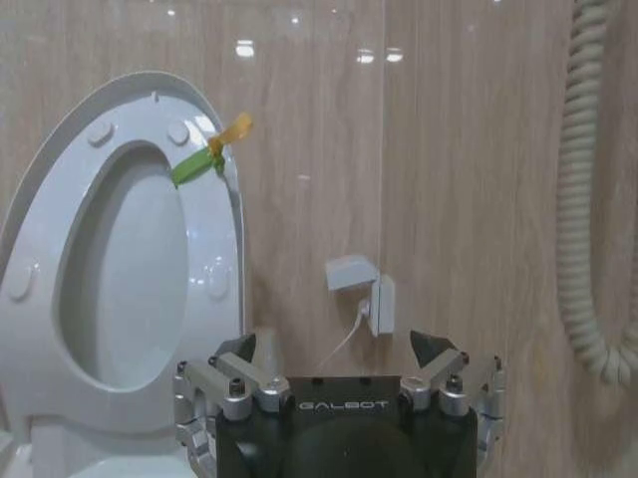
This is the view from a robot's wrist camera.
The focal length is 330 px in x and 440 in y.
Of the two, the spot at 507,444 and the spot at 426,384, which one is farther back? spot at 507,444
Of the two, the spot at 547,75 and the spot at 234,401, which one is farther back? spot at 547,75
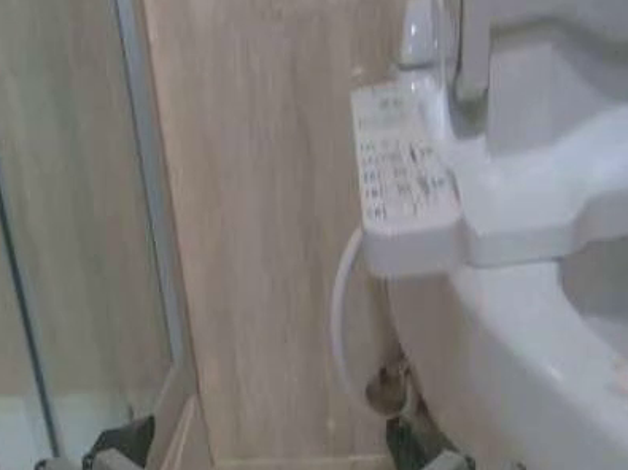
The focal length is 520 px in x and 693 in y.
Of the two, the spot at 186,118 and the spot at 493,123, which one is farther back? spot at 186,118
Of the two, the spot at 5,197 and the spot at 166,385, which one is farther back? spot at 166,385
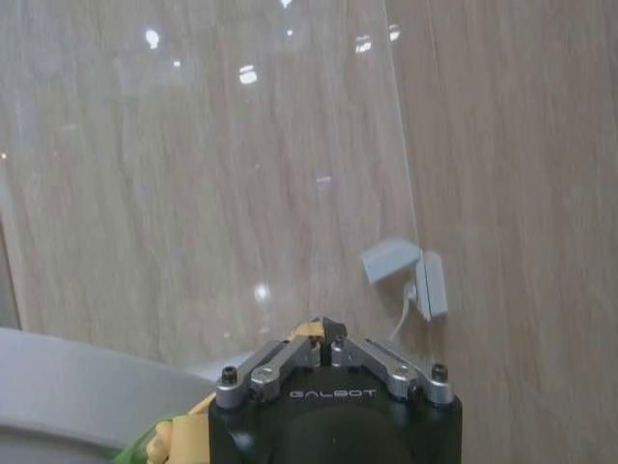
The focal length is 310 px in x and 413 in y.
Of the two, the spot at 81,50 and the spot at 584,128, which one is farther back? spot at 81,50
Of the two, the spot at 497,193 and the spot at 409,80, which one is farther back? spot at 409,80
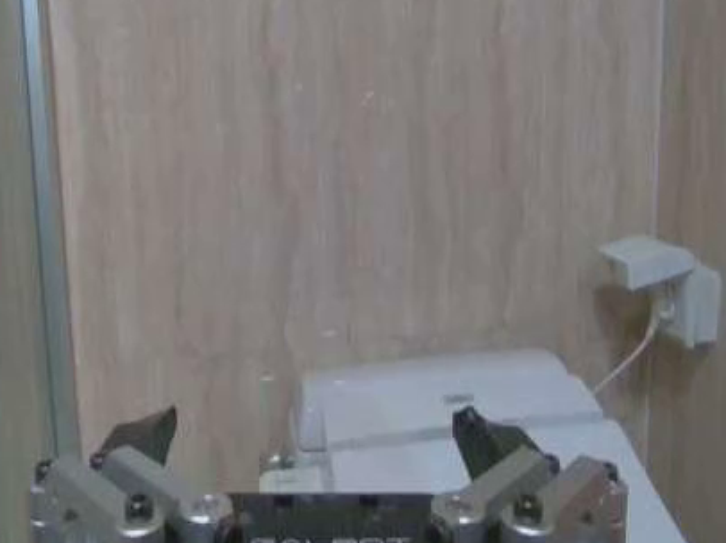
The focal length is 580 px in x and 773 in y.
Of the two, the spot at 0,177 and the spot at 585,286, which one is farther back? spot at 585,286
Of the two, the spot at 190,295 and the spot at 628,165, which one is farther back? spot at 628,165
